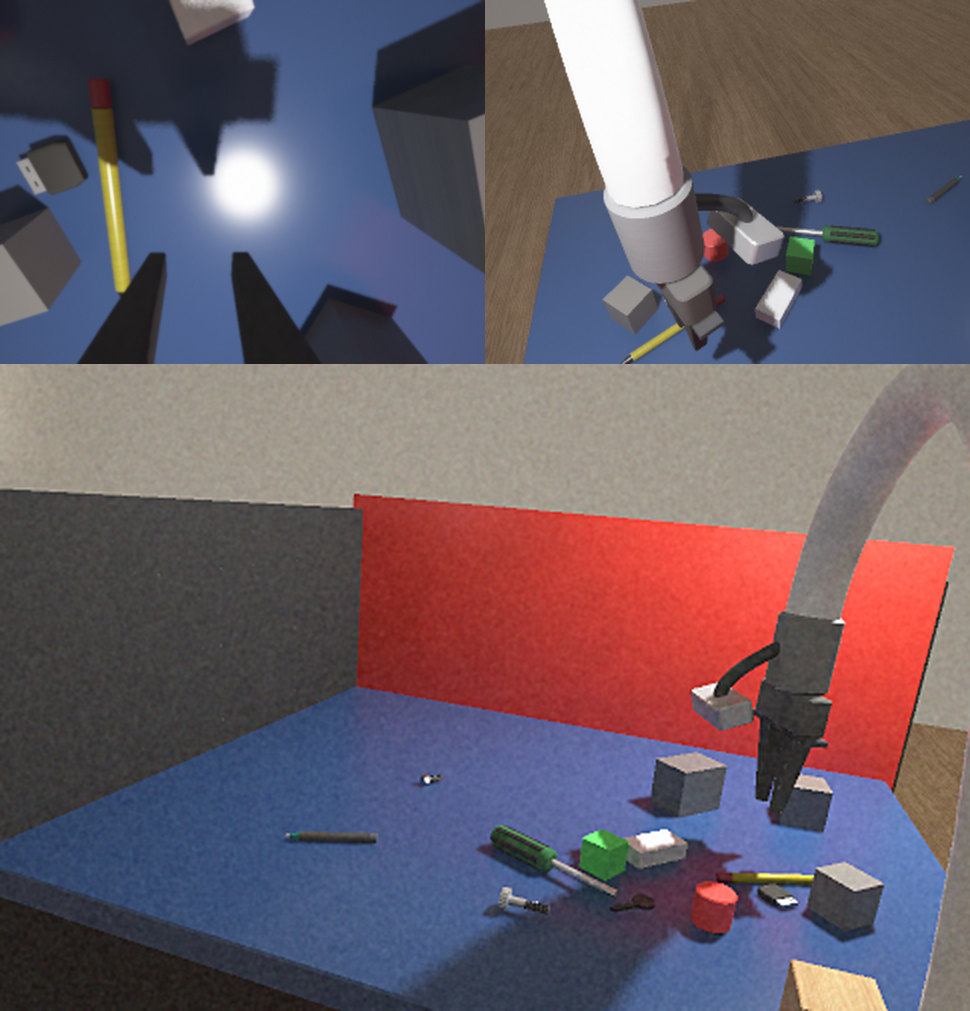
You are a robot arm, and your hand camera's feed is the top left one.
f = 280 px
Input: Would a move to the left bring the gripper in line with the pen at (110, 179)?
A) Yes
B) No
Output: A
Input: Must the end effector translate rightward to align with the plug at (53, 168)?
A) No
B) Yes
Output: A
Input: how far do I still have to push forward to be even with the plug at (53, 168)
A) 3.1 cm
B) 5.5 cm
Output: B
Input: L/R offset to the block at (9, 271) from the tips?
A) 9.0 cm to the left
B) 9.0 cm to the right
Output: A
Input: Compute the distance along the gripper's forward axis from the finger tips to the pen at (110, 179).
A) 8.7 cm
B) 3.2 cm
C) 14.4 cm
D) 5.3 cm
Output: D
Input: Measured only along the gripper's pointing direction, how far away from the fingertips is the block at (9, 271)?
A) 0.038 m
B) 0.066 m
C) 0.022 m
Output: C
